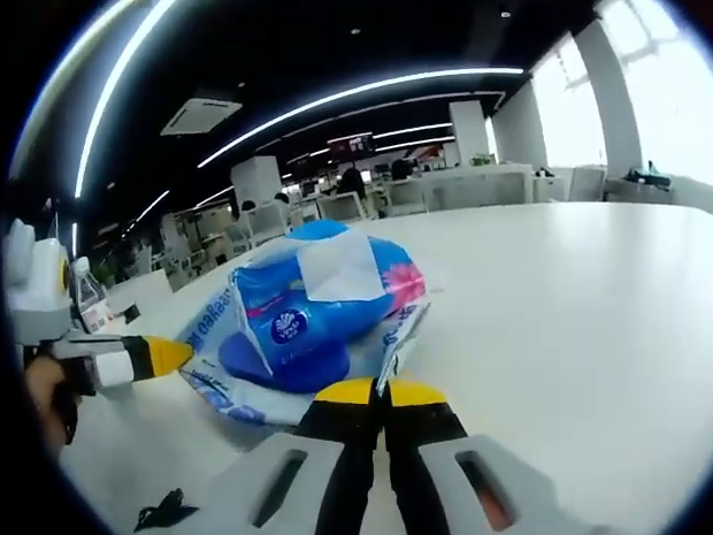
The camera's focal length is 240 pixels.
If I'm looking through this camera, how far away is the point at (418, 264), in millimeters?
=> The camera sees the point at (418, 264) at a depth of 391 millimeters.
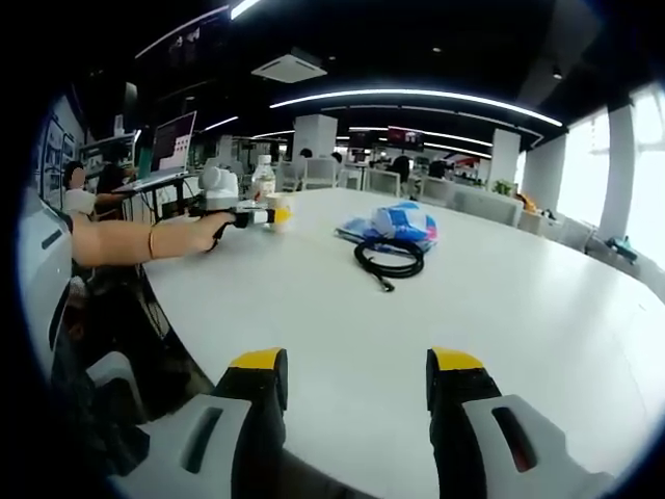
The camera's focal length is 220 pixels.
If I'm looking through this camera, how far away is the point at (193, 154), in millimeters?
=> The camera sees the point at (193, 154) at a depth of 4264 millimeters.
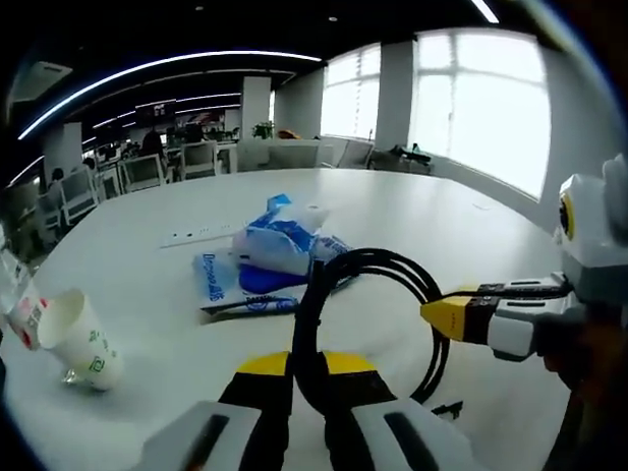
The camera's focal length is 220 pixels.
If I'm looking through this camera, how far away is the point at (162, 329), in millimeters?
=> The camera sees the point at (162, 329) at a depth of 176 millimeters.
